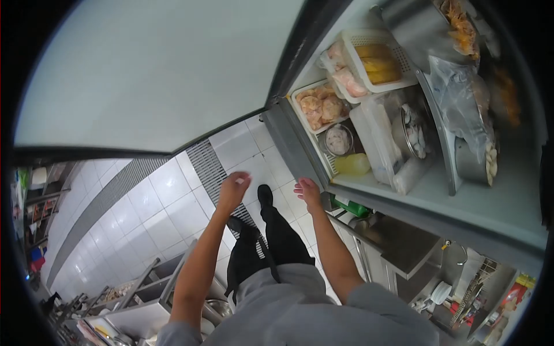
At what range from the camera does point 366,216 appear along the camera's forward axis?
944 mm

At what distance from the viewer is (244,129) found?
122.7cm

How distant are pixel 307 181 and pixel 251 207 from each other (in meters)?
0.725

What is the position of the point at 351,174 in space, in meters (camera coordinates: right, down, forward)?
(0.279, -0.043, 0.681)

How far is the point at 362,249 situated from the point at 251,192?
0.876 meters

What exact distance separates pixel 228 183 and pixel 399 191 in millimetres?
453

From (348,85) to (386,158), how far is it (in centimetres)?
20.2

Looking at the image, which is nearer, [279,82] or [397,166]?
[397,166]

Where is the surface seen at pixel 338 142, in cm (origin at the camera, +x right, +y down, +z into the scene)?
(23.0, -17.4, 68.8)

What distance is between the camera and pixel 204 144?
1.200 meters

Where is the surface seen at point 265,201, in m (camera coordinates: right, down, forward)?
(-0.125, 0.121, 1.259)

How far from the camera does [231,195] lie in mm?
445

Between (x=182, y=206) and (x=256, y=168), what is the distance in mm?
640

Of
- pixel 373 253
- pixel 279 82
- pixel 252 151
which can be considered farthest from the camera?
pixel 252 151

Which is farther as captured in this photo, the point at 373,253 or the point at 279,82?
the point at 373,253

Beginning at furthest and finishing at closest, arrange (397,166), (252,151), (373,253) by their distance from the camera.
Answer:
1. (252,151)
2. (373,253)
3. (397,166)

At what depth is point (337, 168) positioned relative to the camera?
78.0cm

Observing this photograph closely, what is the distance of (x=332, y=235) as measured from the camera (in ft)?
1.594

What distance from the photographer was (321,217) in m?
0.533

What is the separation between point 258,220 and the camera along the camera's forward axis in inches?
50.24

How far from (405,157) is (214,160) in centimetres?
117.2

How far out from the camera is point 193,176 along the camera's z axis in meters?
1.182
